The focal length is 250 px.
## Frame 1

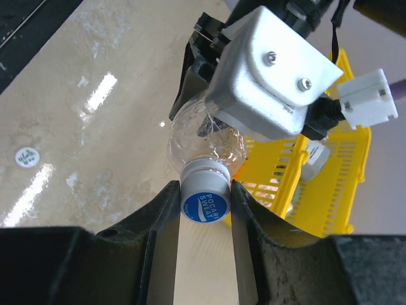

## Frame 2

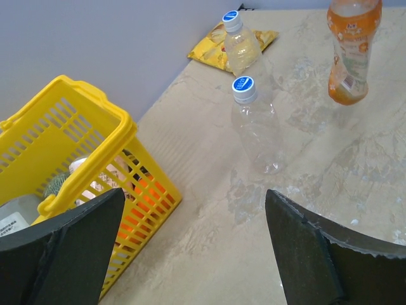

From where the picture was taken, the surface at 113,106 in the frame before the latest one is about 44 cm away.
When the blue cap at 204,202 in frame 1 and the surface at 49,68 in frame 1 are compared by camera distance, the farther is the surface at 49,68 in frame 1.
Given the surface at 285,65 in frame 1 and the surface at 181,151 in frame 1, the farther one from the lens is the surface at 181,151 in frame 1.
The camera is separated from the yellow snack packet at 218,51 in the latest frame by 71 cm.
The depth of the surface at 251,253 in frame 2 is 40 cm.
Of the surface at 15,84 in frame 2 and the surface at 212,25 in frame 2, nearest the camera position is the surface at 15,84 in frame 2.
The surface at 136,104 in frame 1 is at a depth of 47 cm.
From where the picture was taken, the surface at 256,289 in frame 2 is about 37 cm away.
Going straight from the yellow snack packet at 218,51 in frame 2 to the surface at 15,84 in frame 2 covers 50 cm.
